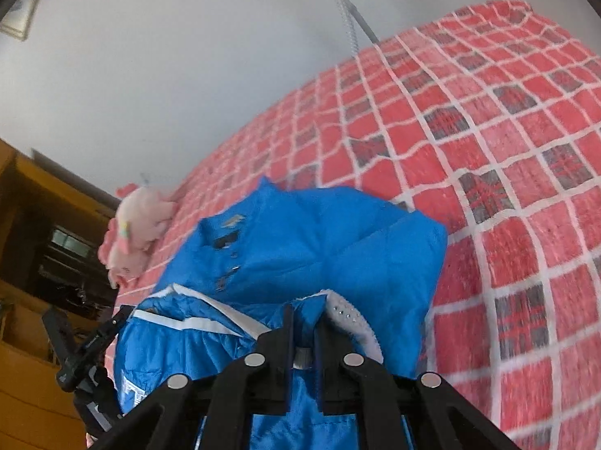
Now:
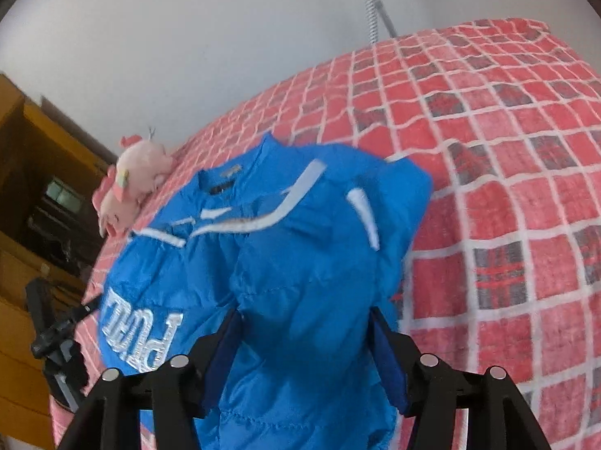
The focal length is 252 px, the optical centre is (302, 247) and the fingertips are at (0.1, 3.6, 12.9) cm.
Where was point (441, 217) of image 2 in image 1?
[459, 264]
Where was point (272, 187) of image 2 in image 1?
[279, 242]
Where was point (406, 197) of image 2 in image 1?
[424, 262]
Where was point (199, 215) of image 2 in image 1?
[208, 273]
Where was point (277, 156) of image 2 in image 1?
[277, 205]
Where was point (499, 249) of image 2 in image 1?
[520, 294]
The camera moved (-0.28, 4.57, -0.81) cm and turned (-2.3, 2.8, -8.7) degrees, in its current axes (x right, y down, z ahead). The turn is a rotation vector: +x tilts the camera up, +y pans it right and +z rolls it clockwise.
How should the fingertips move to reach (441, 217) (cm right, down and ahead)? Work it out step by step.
Match in image 1: (459, 264)
Lens distortion: too large to triangulate
Depth by eye ~ 16.8 cm
Right of the camera ~ 10.4 cm
Down from the camera ~ -2.3 cm
Offset = (right, down, depth) - fingertips = (10.4, -2.3, 16.8) - (0.1, 3.6, 12.9) = (10.3, -5.9, 3.9) cm
Between the fingers? no
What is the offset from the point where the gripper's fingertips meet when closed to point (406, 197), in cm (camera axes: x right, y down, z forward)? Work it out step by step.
Match in image 1: (424, 262)
Lens distortion: too large to triangulate
Depth by eye ~ 14.9 cm
Right of the camera ~ 6.6 cm
Down from the camera ~ -3.2 cm
Offset = (right, down, depth) - fingertips = (6.6, -3.2, 14.9) - (0.1, 3.6, 12.9) = (6.5, -6.8, 2.0) cm
Between the fingers? no
